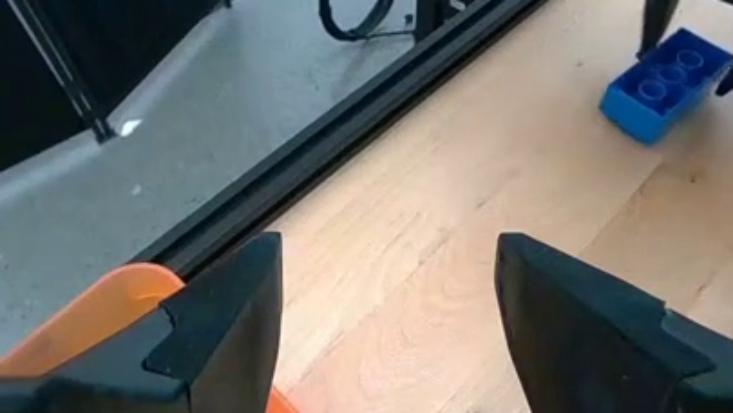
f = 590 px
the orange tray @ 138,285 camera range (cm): 20
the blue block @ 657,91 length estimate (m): 0.07
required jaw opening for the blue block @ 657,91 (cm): 3
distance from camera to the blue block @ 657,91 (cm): 29
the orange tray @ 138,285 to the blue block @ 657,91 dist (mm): 254
